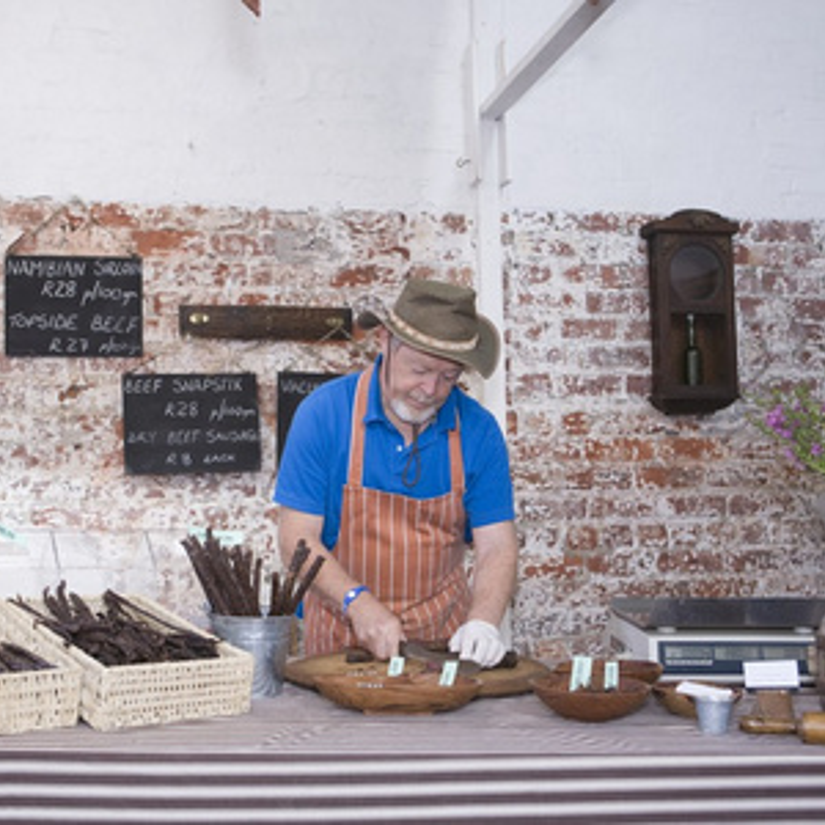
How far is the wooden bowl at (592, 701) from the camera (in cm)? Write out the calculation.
Endpoints: (534, 692), (648, 699)
Physical size ≈ 21.3 cm
Apparent size = √((648 - 534)² + (699 - 692)²) = 114 px
Focal length ≈ 1100 px
Depth = focal length × physical size / apparent size = 1100 × 21.3 / 114 = 205.5 cm
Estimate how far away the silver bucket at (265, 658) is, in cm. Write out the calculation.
Endpoints: (210, 620), (295, 620)
Physical size ≈ 17.7 cm
Apparent size = 295 - 210 = 85 px
Depth = focal length × physical size / apparent size = 1100 × 17.7 / 85 = 229.1 cm
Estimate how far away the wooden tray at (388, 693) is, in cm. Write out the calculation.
Endpoints: (317, 690), (479, 690)
Physical size ≈ 31.3 cm
Apparent size = 479 - 317 = 162 px
Depth = focal length × physical size / apparent size = 1100 × 31.3 / 162 = 212.5 cm
